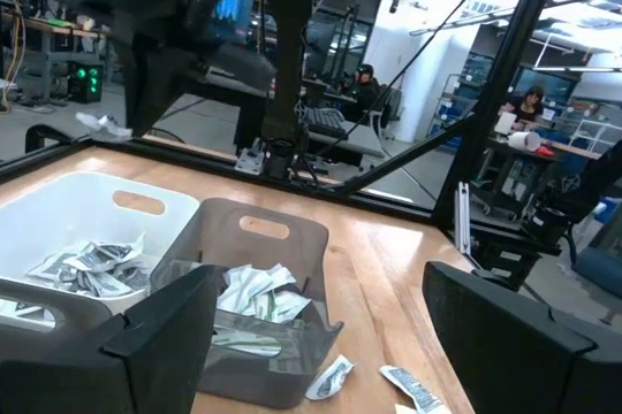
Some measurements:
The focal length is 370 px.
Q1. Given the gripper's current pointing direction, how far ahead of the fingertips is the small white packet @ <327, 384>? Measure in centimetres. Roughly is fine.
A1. About 14 centimetres, forward only.

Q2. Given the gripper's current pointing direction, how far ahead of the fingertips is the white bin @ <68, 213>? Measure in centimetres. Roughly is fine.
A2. About 26 centimetres, forward only.

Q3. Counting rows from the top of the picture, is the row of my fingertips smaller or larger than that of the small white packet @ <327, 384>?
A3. The row number is smaller for the fingertips.

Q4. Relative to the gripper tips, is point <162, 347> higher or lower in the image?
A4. Point <162, 347> is lower in the image.

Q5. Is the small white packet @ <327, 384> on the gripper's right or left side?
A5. That's right.

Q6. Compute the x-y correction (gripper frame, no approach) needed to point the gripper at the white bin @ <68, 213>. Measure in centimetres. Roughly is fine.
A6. To line the gripper up with the white bin @ <68, 213> in its own frame, it should move 23 centimetres to the left and 8 centimetres down.

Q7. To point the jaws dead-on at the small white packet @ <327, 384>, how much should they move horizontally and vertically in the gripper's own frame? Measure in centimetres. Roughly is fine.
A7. The sideways and vertical offset from the gripper's axis to the small white packet @ <327, 384> is 3 centimetres to the right and 19 centimetres down.

